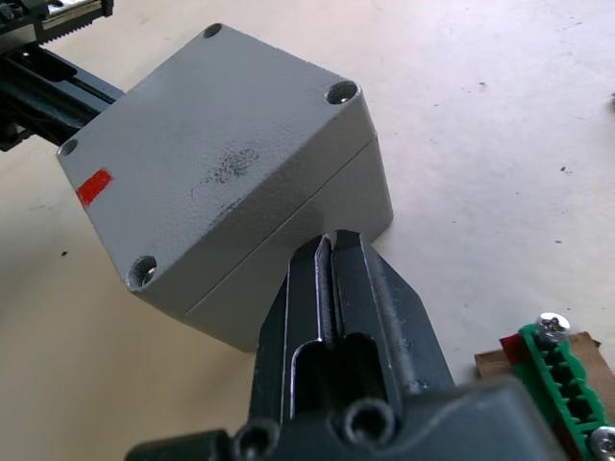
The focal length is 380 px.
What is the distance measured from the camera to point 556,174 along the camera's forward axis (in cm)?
12.7

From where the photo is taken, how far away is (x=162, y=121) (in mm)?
109

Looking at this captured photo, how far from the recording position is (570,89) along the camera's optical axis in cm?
14.2

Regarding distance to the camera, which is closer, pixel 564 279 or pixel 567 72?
pixel 564 279

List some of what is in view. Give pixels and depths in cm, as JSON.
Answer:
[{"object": "lid", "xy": [207, 154], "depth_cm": 9.5}]

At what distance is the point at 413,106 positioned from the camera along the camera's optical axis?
162mm

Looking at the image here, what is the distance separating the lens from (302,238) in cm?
10.1

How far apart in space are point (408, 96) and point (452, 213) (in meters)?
0.063

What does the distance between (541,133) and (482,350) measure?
0.083 meters

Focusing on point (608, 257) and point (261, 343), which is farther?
point (608, 257)

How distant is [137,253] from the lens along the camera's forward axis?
0.280 feet

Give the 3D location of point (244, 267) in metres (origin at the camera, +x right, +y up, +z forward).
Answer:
(-0.016, -0.010, 0.096)

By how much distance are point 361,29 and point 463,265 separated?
143 mm

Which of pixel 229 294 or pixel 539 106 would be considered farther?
pixel 539 106

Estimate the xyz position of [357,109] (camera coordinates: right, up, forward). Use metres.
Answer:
(0.012, 0.028, 0.087)

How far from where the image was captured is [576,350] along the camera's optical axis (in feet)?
0.314

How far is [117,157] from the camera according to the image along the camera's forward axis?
0.358 feet

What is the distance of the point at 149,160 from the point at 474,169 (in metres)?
0.110
